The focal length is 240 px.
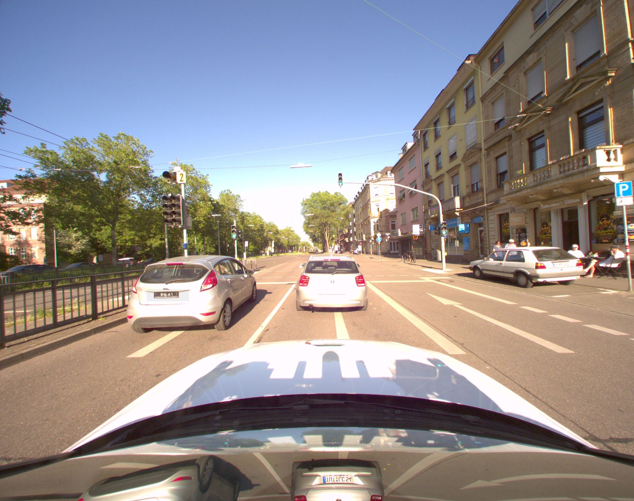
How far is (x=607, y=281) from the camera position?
27.5ft

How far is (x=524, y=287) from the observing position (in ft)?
27.6

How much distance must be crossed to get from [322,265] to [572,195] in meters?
11.7

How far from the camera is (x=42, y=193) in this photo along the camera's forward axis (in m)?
24.2

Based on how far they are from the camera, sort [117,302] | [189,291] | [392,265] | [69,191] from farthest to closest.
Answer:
[69,191] > [392,265] > [117,302] > [189,291]

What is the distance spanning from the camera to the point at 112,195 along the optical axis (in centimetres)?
3049

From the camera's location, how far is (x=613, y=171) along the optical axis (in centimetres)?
876

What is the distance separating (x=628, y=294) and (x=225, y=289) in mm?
10654

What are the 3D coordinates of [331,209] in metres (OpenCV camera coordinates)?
(2.63, -10.57, 64.04)

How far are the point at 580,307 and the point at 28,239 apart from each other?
8471cm

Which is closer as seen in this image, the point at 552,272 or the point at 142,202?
the point at 552,272

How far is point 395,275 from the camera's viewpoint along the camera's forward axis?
43.6ft

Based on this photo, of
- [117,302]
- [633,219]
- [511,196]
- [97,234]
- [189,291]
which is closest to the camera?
[189,291]

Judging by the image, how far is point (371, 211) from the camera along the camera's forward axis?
51046mm

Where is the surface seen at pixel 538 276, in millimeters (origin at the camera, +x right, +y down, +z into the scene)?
(7276, 895, 7954)

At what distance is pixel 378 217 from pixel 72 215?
4532 centimetres

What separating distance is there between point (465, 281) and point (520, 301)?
157 inches

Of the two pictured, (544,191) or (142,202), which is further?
(142,202)

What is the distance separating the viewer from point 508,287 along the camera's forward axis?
28.8 feet

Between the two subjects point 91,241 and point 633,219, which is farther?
point 91,241

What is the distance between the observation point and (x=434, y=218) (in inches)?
903

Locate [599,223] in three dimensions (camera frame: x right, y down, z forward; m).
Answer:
(11.67, -1.05, 9.96)

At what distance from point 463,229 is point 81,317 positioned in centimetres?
2099
